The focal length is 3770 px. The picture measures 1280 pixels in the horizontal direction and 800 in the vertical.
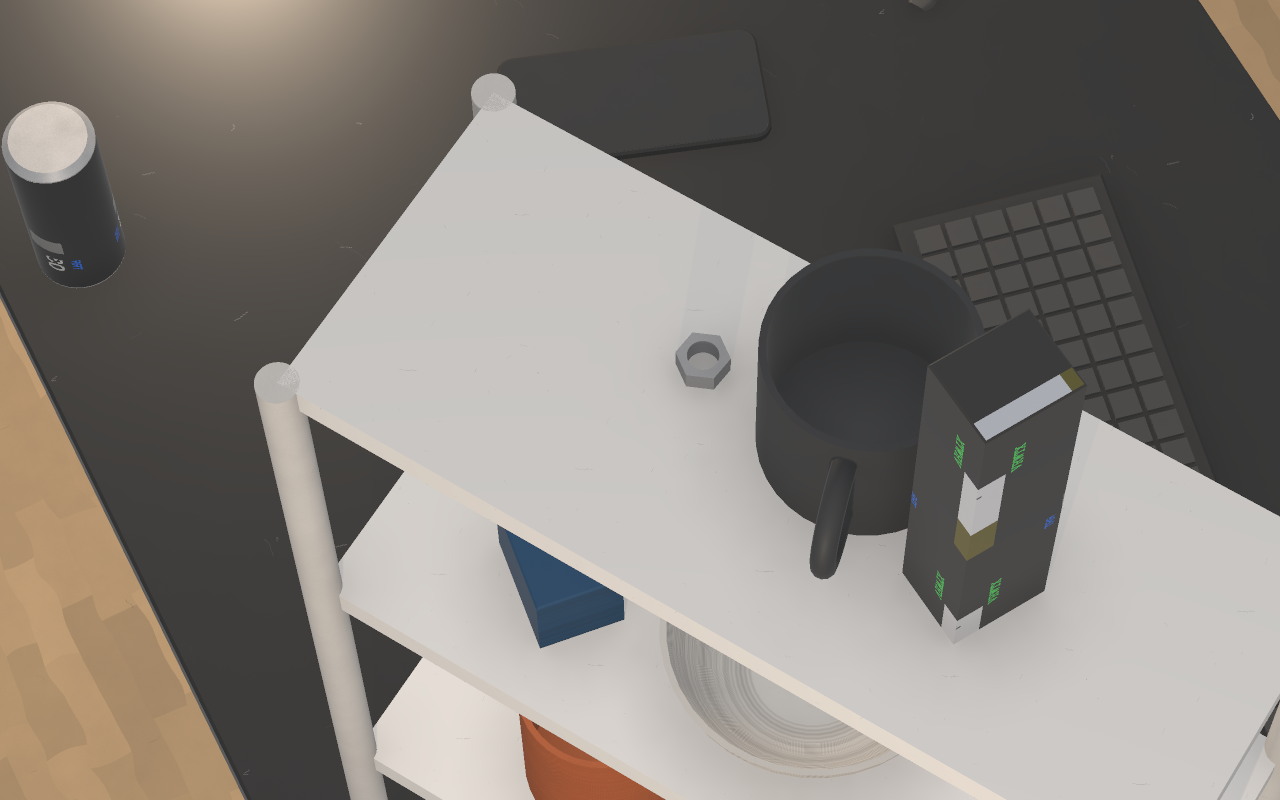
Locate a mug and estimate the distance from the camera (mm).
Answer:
[852, 388], 1496 mm

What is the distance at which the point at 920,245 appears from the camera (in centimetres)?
222.0

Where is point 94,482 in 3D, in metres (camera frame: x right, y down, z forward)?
(-0.315, 0.048, 2.179)

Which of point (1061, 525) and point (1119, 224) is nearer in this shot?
point (1061, 525)

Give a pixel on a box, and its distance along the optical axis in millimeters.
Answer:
[991,474], 1319 millimeters

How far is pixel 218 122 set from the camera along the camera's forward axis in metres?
2.283

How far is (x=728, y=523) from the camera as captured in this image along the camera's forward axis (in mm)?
1475

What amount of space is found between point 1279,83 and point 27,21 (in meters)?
1.139

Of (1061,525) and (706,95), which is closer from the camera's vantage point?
(1061,525)

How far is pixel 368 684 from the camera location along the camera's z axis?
212.0 centimetres

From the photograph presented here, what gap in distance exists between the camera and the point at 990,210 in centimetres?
223.4

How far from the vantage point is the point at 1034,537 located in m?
1.401

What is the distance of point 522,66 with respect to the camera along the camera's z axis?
7.508ft

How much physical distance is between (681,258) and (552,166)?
68 millimetres

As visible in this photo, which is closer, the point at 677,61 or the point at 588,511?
the point at 588,511

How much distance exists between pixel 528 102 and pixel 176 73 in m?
0.217

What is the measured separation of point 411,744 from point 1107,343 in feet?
1.773

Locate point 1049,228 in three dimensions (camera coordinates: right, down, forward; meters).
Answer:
(0.241, -0.101, 2.224)

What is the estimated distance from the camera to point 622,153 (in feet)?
7.420
